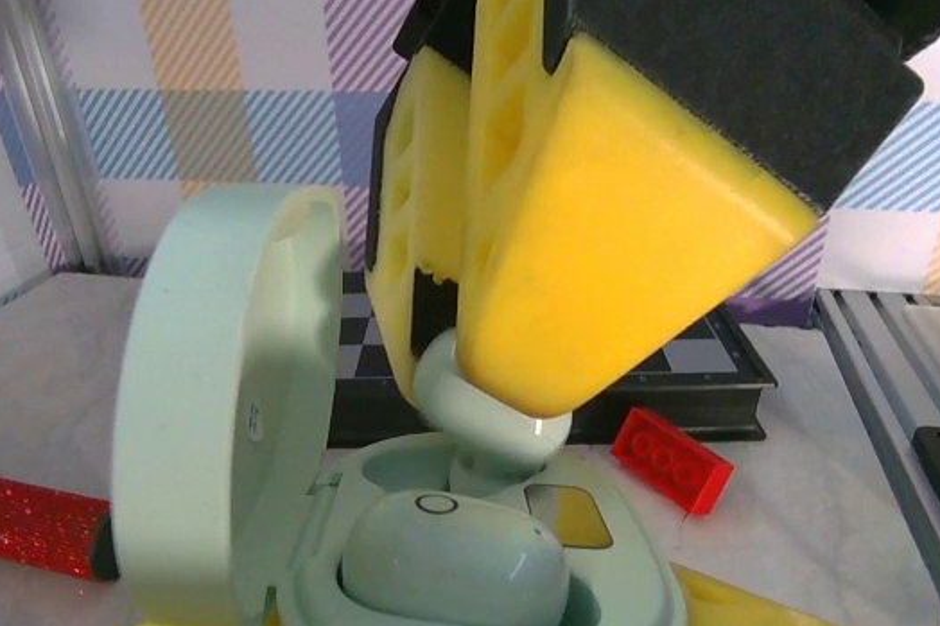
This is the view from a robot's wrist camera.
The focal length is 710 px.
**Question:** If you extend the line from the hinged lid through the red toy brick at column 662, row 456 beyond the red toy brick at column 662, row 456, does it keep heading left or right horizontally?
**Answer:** Right

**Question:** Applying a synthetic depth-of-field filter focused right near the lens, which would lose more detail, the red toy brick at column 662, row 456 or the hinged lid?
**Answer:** The red toy brick

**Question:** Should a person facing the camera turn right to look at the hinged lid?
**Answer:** Yes

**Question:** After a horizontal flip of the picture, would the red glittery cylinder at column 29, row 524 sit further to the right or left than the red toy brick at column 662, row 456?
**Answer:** Right

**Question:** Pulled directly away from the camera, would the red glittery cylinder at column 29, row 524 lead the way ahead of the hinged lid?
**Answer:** Yes

